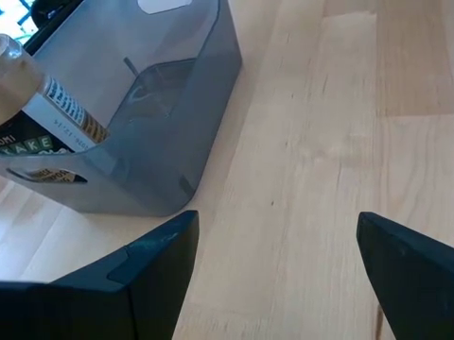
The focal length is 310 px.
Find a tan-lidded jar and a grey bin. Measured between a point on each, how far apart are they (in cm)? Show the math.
Tan-lidded jar: at (5, 104), depth ≈ 15.9 cm
Grey bin: at (148, 66), depth ≈ 32.7 cm
Difference across the image ≈ 8.2 cm
Depth difference = 32.7 - 15.9 = 16.8 cm
Total distance = √(difference across the image² + depth difference²) = √(8.2² + 16.8²) = 18.7 cm
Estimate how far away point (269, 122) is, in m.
0.232
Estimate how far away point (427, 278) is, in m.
0.068
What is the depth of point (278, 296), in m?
0.159
